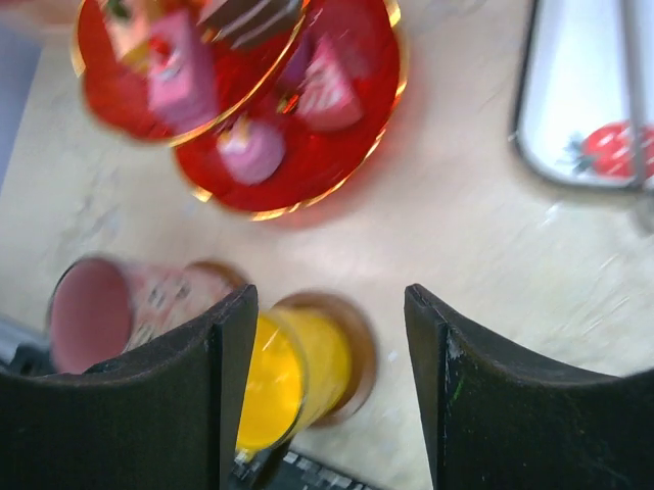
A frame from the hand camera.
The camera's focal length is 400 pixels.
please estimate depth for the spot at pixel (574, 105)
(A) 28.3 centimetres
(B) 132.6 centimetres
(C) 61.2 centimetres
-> A
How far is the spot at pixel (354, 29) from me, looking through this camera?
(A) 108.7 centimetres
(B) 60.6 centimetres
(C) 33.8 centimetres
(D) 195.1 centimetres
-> C
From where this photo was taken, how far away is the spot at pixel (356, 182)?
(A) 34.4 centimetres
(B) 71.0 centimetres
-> A
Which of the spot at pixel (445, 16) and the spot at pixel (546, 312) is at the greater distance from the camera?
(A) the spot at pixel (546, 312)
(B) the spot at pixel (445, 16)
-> B
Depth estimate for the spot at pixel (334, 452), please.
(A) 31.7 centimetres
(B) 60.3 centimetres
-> A
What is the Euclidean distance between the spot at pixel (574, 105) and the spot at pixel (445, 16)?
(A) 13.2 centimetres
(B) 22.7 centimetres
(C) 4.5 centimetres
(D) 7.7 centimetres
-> A
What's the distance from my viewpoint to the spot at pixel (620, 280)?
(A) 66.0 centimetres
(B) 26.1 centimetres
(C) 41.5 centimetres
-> B
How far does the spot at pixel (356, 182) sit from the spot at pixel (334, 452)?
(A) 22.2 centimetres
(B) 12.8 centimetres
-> A
